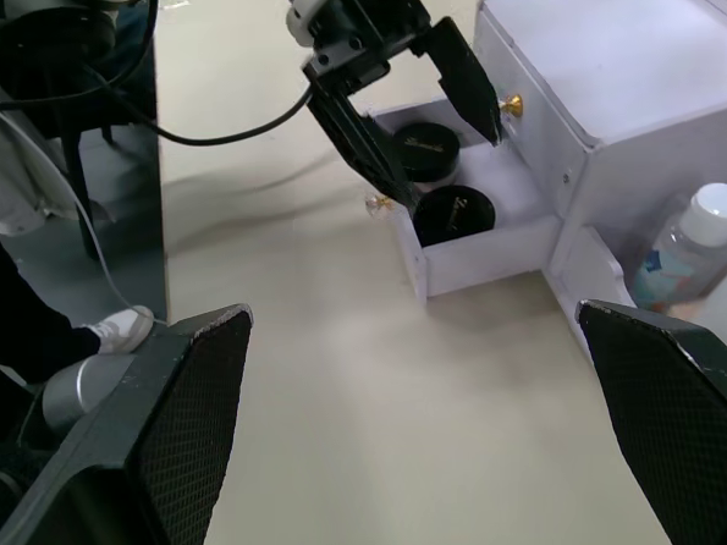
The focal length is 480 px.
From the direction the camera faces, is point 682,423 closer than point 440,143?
Yes

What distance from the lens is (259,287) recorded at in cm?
34.9

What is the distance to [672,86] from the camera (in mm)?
249

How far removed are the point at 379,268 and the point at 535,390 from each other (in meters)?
0.13

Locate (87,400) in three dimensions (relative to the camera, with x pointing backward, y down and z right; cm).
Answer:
(-41.9, 11.2, -24.2)

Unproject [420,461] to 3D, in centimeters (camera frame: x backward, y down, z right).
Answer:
(-26.9, 10.7, 3.3)

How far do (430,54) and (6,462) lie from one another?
0.48 metres

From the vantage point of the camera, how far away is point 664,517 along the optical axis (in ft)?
0.24

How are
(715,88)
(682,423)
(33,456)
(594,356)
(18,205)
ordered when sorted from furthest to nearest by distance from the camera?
(18,205) → (33,456) → (715,88) → (594,356) → (682,423)

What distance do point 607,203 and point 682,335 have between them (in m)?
0.21

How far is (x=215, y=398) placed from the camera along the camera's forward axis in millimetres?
79

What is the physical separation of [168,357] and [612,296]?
0.25 m

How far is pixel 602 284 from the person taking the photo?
0.27 meters

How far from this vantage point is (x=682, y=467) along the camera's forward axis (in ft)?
0.23

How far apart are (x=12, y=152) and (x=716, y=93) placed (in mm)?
1317

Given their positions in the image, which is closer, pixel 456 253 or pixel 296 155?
pixel 456 253

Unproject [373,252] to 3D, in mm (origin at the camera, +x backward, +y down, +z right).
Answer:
(-358, -15, 7)

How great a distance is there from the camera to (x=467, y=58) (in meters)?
0.27

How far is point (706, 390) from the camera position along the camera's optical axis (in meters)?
0.06

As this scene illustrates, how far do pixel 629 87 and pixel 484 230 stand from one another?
11.2cm

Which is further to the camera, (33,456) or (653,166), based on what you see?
(33,456)

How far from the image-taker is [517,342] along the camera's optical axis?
0.30 m

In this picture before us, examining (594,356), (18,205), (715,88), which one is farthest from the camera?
(18,205)
